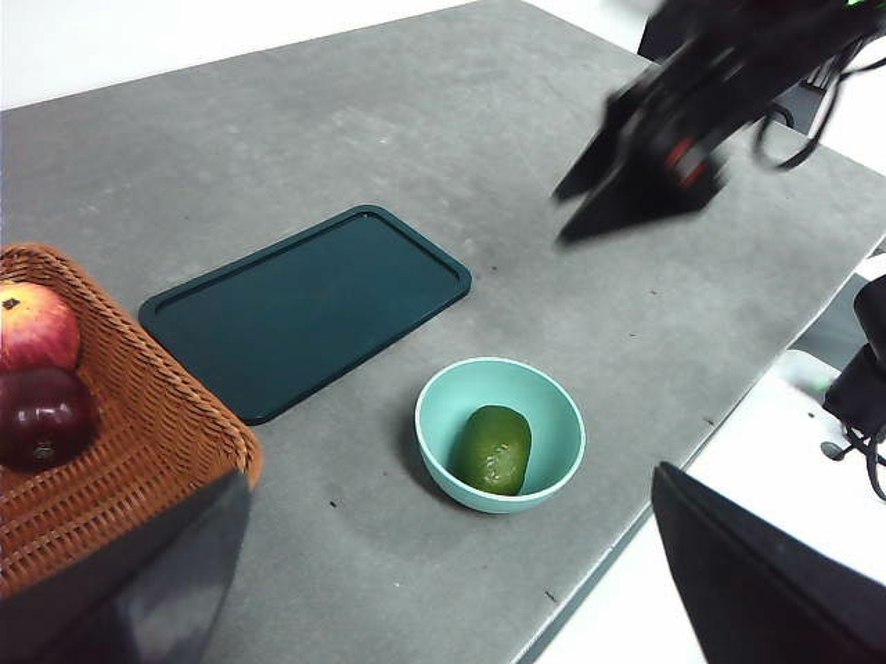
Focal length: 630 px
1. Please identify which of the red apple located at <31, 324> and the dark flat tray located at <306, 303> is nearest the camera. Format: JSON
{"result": "red apple"}
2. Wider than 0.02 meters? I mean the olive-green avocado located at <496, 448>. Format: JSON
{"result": true}
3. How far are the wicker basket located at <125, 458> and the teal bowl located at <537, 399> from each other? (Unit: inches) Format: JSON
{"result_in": 11.5}
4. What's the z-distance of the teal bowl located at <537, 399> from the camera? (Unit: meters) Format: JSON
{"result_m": 0.477}
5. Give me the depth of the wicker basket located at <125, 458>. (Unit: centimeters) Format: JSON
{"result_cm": 42.6}
